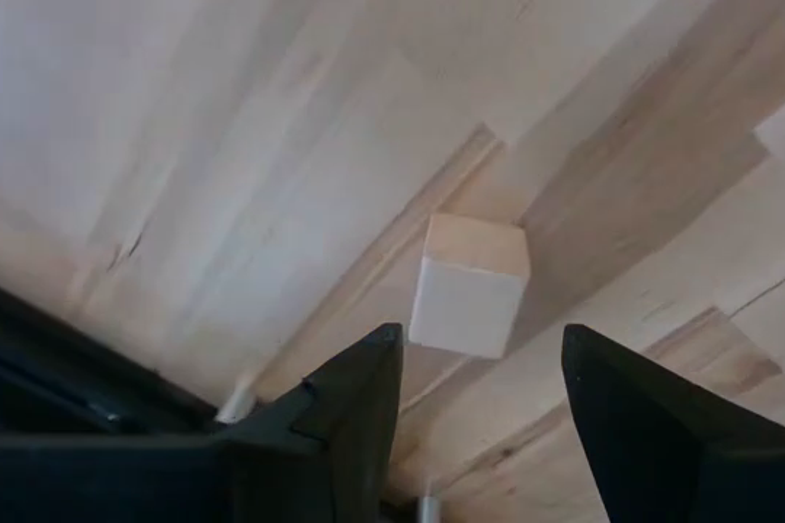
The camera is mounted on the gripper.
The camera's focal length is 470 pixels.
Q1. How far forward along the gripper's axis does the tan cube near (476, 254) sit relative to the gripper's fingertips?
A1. roughly 28 millimetres

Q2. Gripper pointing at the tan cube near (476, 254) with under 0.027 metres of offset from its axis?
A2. yep

